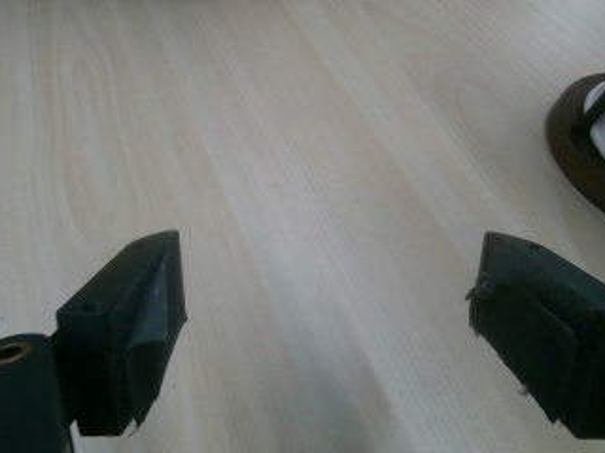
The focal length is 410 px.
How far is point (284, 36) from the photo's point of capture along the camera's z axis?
0.24m

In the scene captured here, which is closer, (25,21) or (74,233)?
(74,233)

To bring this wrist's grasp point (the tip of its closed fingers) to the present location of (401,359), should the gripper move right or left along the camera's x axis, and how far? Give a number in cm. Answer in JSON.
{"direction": "right", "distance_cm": 2.9}

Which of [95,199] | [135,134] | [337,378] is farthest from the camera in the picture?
[135,134]

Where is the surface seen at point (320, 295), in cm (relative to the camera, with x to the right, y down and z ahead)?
(0.7, 2.6, 15.5)

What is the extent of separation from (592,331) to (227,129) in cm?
16.5

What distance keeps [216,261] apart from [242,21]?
16.2cm

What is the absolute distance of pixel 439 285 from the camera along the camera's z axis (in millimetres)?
162

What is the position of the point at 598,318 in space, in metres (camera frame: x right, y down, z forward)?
(0.047, 0.015, 0.066)

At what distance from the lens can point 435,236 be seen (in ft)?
0.57

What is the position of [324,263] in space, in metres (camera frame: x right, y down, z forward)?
(0.008, 0.014, 0.162)

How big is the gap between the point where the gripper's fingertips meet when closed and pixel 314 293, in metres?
0.05

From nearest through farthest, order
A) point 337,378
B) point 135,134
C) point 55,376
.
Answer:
point 55,376, point 337,378, point 135,134

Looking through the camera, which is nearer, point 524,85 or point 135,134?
point 135,134

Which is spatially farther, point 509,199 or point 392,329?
point 509,199

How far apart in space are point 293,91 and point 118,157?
0.09 metres

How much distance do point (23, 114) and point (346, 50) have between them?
172mm

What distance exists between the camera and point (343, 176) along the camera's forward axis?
7.36 inches

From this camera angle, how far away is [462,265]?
168mm

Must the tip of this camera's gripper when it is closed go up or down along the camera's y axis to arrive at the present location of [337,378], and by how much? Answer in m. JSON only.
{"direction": "down", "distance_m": 0.045}

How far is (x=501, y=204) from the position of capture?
0.19 meters

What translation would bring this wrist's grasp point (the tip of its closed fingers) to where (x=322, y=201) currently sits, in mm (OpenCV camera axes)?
(3, -18, 66)

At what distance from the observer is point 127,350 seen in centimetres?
6.7

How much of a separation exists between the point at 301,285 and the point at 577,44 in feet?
0.82

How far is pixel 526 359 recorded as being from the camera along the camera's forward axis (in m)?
0.08

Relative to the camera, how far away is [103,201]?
0.17 m

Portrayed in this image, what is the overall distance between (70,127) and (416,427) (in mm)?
189
